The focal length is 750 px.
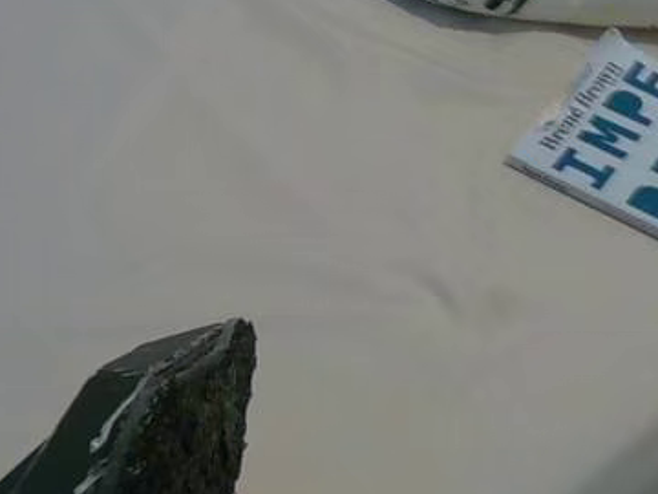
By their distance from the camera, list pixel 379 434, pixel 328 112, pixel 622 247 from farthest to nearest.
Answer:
pixel 328 112
pixel 622 247
pixel 379 434

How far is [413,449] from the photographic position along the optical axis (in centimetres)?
40.9

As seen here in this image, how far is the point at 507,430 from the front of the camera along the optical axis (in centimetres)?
41.3

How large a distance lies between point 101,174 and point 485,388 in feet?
1.045

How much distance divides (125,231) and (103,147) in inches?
3.69

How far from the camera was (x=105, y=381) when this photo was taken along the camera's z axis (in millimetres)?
81

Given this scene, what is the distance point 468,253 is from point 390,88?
18.1cm

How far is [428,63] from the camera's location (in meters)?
0.630

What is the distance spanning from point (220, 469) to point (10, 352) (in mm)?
410

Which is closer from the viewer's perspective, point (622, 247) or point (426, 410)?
point (426, 410)

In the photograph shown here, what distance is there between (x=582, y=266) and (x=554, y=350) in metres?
0.072

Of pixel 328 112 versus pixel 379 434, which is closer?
pixel 379 434

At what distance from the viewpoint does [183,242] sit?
0.514 metres

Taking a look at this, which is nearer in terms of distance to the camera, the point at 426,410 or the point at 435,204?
the point at 426,410

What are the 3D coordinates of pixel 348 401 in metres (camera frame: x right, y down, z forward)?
(0.011, 0.089, 0.429)

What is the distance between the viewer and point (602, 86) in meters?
0.571

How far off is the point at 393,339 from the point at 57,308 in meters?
0.211

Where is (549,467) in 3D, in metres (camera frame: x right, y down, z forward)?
(0.123, 0.123, 0.401)

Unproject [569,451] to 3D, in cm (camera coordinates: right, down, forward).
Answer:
(13.6, 11.6, 40.6)

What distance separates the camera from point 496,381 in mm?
432

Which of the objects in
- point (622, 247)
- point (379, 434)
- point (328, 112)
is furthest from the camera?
point (328, 112)

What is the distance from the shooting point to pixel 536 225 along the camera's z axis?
1.668ft

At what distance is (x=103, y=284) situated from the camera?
49.4cm
